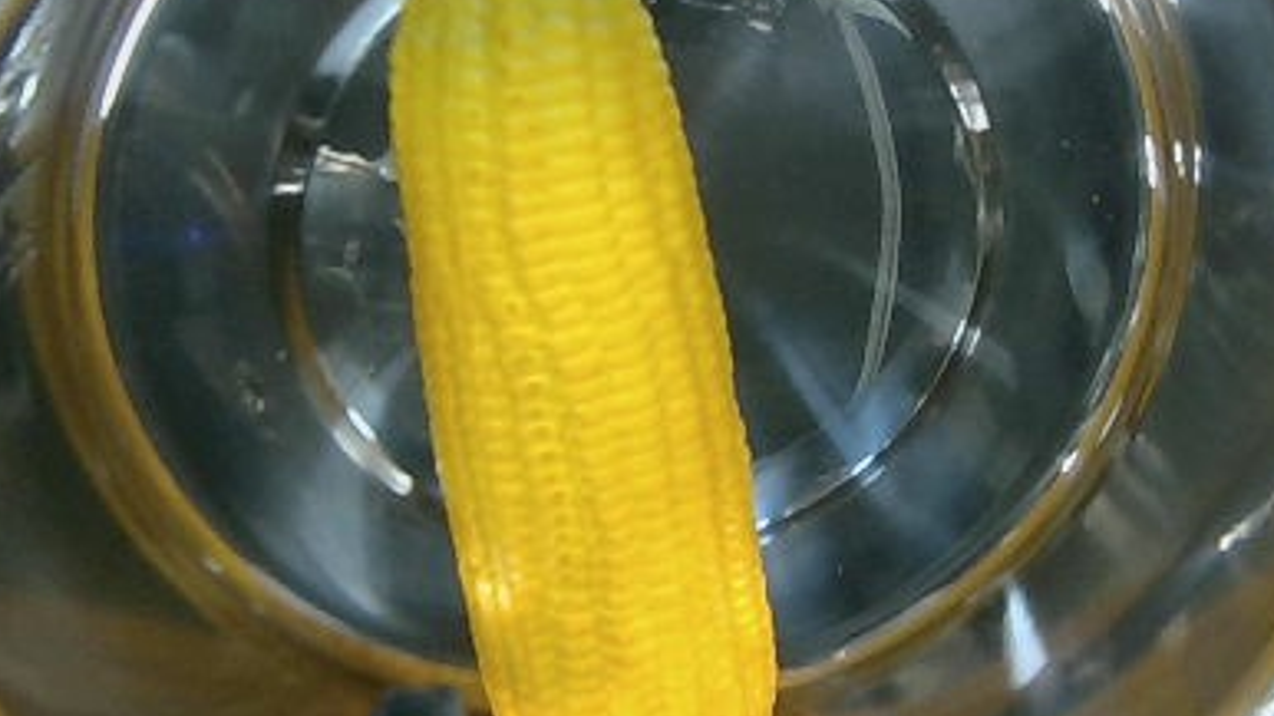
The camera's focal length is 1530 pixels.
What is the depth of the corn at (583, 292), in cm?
23.2
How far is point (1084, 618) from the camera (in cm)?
27.8
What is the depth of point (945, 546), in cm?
30.3
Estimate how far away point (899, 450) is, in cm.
30.5
